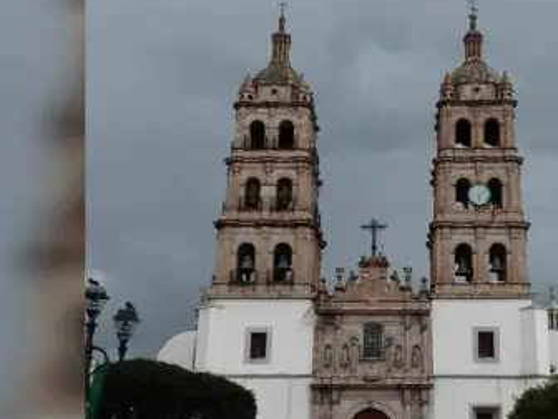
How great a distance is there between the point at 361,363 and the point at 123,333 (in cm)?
2527

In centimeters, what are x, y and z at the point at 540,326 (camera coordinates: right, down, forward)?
(845, 380, 3263)

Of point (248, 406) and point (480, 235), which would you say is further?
point (480, 235)

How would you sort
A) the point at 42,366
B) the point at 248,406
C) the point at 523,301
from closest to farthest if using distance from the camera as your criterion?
the point at 42,366 < the point at 248,406 < the point at 523,301

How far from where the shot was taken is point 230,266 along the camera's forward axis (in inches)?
1338

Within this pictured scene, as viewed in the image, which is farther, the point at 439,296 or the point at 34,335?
the point at 439,296

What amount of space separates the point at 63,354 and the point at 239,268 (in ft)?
103

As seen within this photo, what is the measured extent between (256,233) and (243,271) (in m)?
1.38

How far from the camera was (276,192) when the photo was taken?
34478 mm

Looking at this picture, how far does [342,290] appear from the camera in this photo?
114ft

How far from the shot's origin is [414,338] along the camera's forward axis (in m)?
33.8

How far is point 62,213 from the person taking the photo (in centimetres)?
304

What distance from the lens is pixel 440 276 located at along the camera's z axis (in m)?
33.8

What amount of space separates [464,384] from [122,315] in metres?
25.3

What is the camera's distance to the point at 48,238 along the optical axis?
3024 millimetres

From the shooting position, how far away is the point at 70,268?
3.02m

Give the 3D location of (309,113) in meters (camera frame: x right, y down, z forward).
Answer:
(1.06, -3.29, 35.28)

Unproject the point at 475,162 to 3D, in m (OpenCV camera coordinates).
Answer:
(6.65, -1.60, 34.22)

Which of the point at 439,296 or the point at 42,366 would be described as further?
the point at 439,296

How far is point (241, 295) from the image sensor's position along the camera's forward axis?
33.6 meters

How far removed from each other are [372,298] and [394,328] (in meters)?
1.29

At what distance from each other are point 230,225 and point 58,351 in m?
31.2

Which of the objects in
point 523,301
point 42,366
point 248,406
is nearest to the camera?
point 42,366
